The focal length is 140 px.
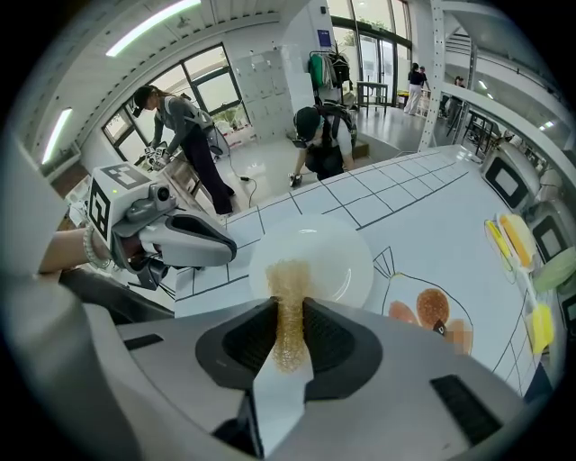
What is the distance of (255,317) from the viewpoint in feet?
0.232

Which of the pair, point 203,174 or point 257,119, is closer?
point 203,174

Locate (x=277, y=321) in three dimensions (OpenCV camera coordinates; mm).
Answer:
(-11, 70, 96)

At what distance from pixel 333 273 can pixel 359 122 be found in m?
2.974

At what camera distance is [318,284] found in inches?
6.00

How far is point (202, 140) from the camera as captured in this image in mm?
1056

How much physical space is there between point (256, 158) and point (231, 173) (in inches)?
20.98

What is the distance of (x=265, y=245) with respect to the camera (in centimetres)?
19.1

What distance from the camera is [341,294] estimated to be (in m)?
0.138

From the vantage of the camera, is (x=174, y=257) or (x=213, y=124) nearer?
(x=174, y=257)

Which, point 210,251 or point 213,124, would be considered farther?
point 213,124

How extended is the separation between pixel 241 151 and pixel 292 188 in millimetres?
2002

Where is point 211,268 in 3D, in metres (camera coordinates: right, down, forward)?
(-0.129, 0.058, 0.197)

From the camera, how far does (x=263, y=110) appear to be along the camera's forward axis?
2.161m

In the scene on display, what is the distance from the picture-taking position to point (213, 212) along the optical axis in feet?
5.009

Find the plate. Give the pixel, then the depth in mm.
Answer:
[315,256], 174 mm

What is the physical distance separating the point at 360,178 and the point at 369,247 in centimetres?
15.7

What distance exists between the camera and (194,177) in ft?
4.307
